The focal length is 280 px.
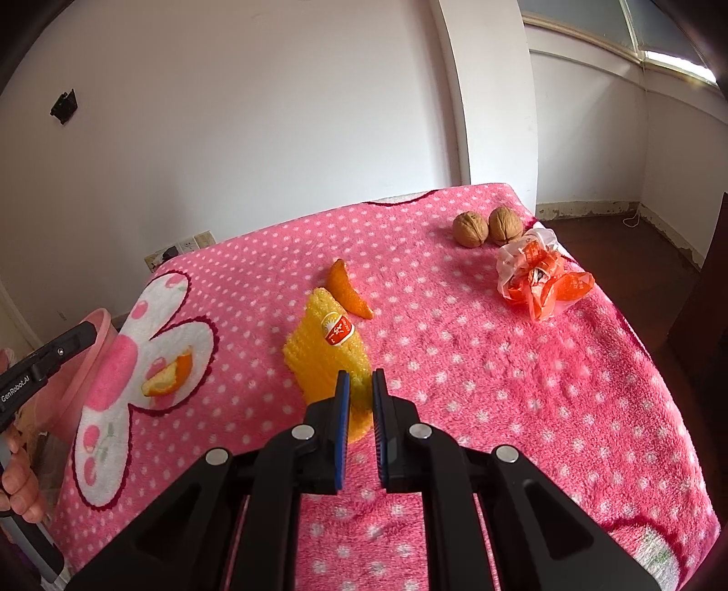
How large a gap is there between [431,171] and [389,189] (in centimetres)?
16.4

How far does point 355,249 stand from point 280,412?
0.173 meters

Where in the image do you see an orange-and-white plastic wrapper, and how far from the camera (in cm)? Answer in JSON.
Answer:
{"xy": [542, 282], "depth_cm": 14.8}

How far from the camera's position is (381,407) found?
9.2 centimetres

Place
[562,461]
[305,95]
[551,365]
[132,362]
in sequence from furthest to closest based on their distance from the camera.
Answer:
[305,95], [132,362], [551,365], [562,461]

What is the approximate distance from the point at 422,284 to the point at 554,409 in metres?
0.135

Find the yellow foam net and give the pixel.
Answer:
(328, 358)

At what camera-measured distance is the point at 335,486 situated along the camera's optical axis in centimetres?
6.3

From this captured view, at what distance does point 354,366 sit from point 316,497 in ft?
0.236

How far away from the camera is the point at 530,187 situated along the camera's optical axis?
79.7 cm

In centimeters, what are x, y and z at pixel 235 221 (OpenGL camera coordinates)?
(-48.8, 33.7, -96.3)

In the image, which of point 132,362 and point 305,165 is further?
point 305,165

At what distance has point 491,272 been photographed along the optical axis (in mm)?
208

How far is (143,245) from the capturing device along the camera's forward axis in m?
0.972

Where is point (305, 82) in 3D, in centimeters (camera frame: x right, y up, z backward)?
(-17.6, 70.6, -64.8)

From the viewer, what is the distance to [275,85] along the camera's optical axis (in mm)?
643

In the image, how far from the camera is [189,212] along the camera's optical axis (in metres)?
0.912

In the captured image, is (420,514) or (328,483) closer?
(328,483)

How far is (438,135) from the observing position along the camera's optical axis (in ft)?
2.594
